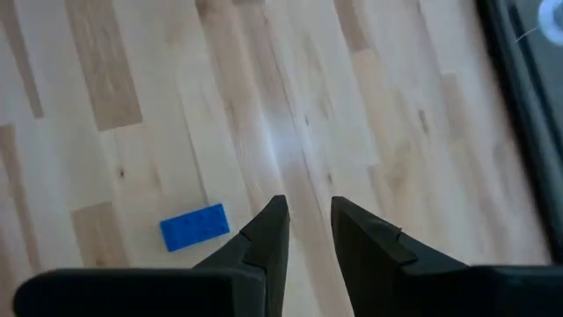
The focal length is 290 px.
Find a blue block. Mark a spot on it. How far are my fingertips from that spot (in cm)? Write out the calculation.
Where the fingertips would meet: pixel (314, 209), depth ~ 10.9 cm
Blue block: pixel (194, 226), depth ~ 29.7 cm
Ahead = object depth - fingertip depth = 29.7 - 10.9 = 18.8 cm
Right of the fingertips ~ -10.6 cm
Down from the fingertips ~ 5.1 cm
Straight-line distance = sqrt(ahead**2 + right**2 + down**2) = sqrt(18.8**2 + (-10.6)**2 + 5.1**2) = 22.2 cm
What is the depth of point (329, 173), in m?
0.355
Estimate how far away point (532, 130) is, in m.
0.412
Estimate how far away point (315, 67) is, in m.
0.364
